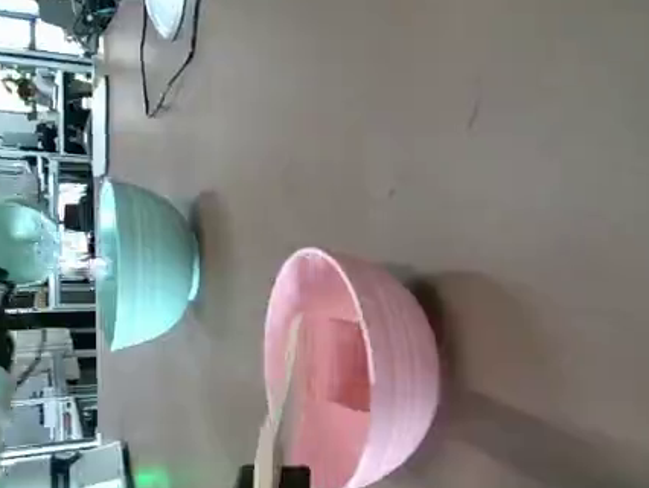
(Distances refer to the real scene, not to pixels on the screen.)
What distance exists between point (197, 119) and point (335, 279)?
448 millimetres

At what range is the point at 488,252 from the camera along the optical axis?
257mm

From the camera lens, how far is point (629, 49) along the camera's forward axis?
0.201 metres

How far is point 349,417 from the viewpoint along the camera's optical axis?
12.41 inches

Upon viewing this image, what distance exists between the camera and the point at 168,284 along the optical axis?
24.84 inches

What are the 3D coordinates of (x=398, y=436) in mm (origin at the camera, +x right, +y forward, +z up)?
(31, 245, -81)

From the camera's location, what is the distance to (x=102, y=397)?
1626mm

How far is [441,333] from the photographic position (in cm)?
28.4

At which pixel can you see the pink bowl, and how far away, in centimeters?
[355,374], 32.6 centimeters

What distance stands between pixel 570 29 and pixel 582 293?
3.81 inches

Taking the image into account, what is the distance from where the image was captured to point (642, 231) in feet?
0.636

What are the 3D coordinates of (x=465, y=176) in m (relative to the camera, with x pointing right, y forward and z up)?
(0.064, 0.272, 0.030)

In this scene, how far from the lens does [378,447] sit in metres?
0.238

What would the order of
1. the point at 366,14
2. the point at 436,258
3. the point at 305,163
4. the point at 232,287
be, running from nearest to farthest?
the point at 436,258 → the point at 366,14 → the point at 305,163 → the point at 232,287

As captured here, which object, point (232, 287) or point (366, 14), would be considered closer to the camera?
point (366, 14)

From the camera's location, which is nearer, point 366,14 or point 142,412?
point 366,14

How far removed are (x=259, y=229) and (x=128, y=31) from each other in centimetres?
82.8

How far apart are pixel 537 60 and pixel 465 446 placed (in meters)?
0.168
